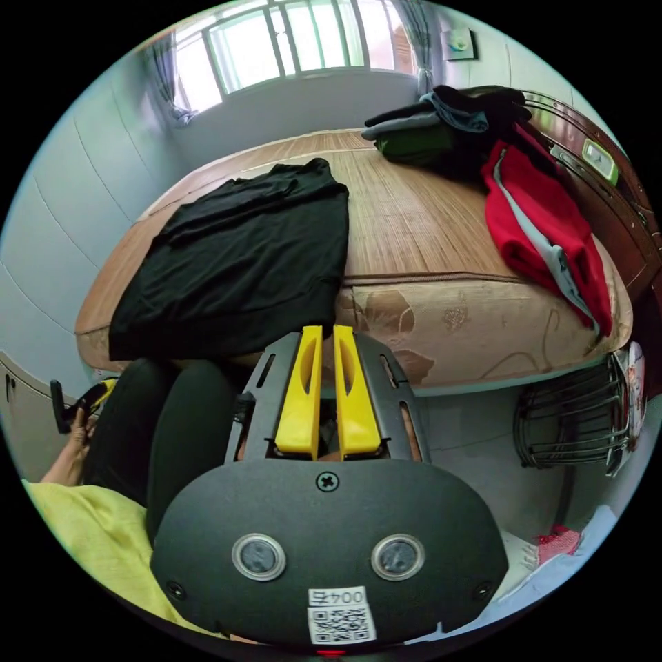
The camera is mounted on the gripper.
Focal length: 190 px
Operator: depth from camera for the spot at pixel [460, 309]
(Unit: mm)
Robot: 240 mm.
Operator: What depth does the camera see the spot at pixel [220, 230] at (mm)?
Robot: 414 mm.
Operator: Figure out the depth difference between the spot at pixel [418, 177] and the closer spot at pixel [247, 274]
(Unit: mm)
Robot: 134 mm.
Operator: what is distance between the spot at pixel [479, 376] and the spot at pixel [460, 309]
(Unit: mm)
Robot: 151 mm.
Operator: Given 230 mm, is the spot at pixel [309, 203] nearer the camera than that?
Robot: No.
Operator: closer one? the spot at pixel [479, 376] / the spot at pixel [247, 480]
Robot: The spot at pixel [247, 480].
